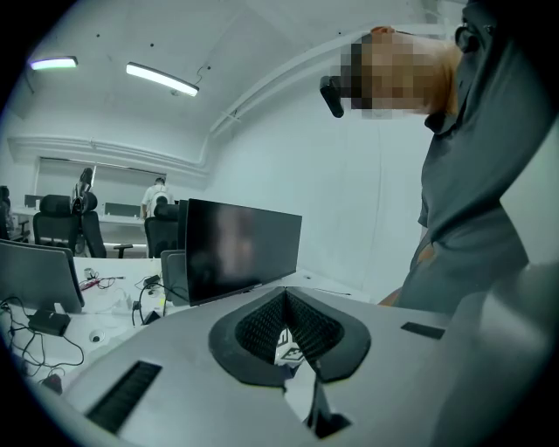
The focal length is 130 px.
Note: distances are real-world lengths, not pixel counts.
The straight-line distance between point (175, 306) and point (230, 206) is 50.7 centimeters.
The straight-line distance between point (239, 145) and point (255, 256) is 211.2 centimeters.
The distance between the lens and point (291, 171) is 127.6 centimeters.
